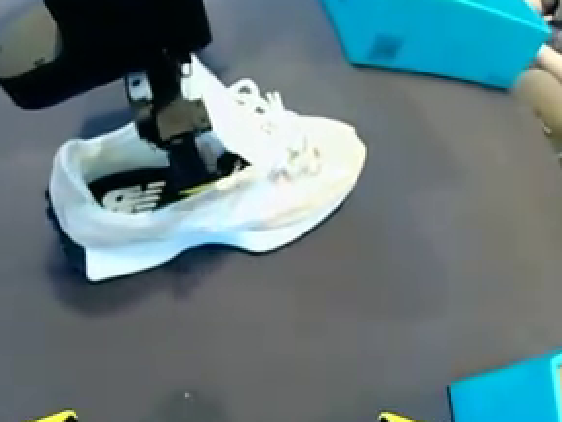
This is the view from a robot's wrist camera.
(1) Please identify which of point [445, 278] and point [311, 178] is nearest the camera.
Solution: point [311, 178]
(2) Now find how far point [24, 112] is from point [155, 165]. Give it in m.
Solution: 0.212
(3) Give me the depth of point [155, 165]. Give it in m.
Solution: 0.343
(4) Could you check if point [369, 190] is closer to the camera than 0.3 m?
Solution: no
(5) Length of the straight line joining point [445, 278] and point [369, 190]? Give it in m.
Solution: 0.123
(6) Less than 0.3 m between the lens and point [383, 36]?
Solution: no
